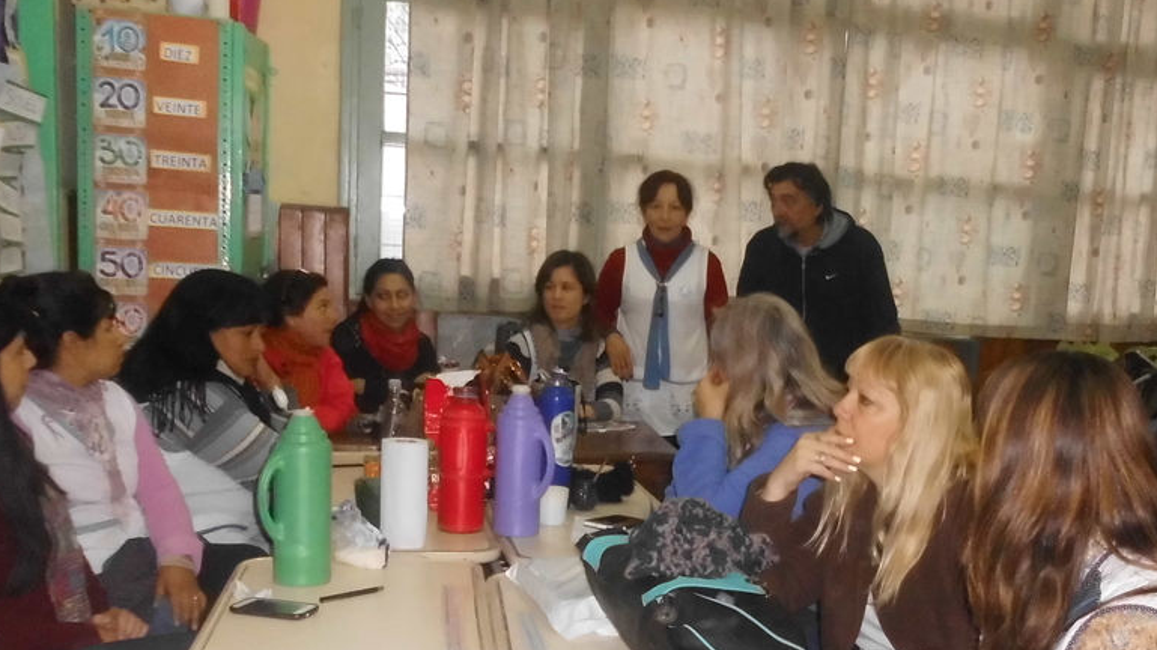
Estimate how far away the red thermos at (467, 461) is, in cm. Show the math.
Edges: (467, 392), (457, 533)
True span across the view ≈ 31.5 cm
Span in the image = sqrt((467 - 457)^2 + (533 - 392)^2) = 141 px
Focal length ≈ 1450 px
Distance from the camera = focal length * true span / span in the image = 1450 * 31.5 / 141 = 323.9 cm
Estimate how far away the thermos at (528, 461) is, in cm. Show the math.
Edges: (526, 385), (518, 536)
True span across the view ≈ 31.8 cm
Span in the image = sqrt((526 - 518)^2 + (536 - 385)^2) = 151 px
Distance from the camera = focal length * true span / span in the image = 1450 * 31.8 / 151 = 305.4 cm
